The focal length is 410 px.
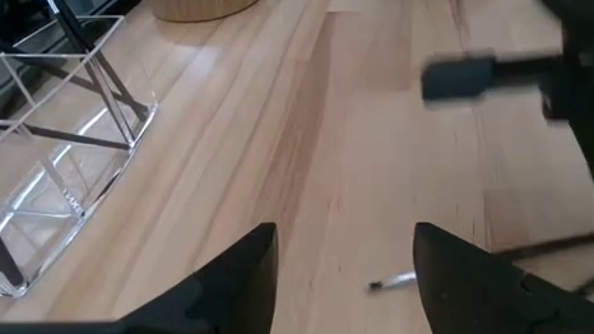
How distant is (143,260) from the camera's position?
237mm

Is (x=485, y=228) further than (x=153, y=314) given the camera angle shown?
Yes

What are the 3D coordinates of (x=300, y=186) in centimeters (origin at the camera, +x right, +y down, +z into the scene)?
(0.2, 1.3, 26.7)

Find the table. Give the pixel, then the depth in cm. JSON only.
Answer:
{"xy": [338, 239], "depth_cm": 23.3}

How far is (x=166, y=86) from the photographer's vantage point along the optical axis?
374mm

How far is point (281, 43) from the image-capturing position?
1.344ft

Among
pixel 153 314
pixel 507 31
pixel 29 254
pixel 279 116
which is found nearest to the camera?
pixel 153 314

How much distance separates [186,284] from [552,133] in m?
0.287

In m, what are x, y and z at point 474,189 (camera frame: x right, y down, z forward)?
(0.109, 0.014, 0.249)

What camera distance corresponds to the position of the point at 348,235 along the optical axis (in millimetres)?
235

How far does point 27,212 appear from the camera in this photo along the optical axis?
27.3 centimetres

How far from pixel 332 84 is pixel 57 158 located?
21.7cm

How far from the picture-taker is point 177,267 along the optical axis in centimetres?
23.1

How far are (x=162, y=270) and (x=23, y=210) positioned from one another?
0.117m

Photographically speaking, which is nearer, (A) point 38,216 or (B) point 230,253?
(B) point 230,253

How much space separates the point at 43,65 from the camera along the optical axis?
283mm

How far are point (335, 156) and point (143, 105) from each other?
0.172 meters

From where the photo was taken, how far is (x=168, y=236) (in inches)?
9.76
